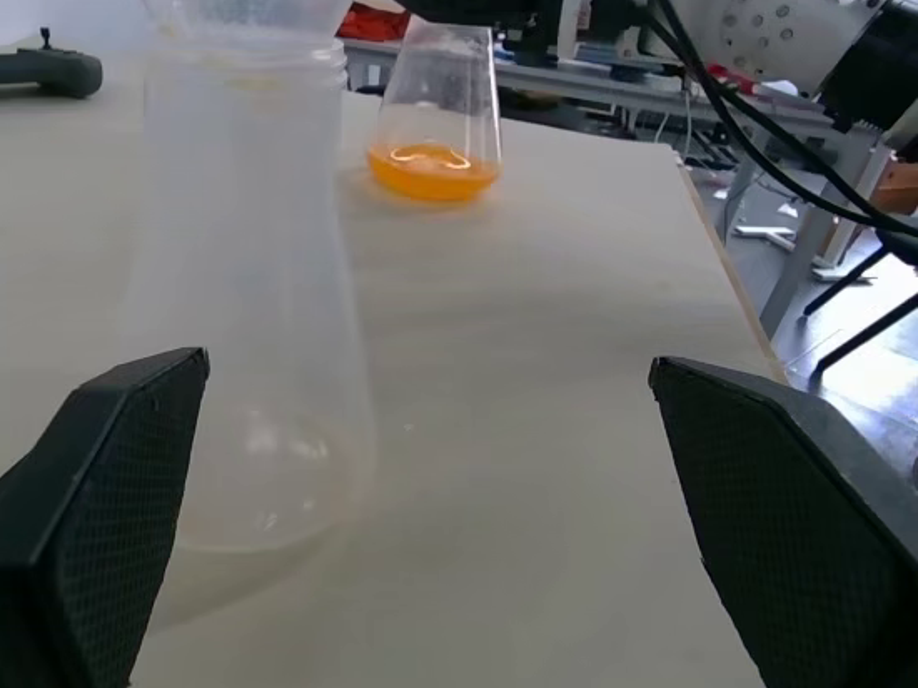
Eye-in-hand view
Q: Could you estimate how far the orange liquid is from the camera? Round it.
A: about 46 centimeters
Q: Actual length of the orange liquid, please. Round it.
A: about 9 centimeters
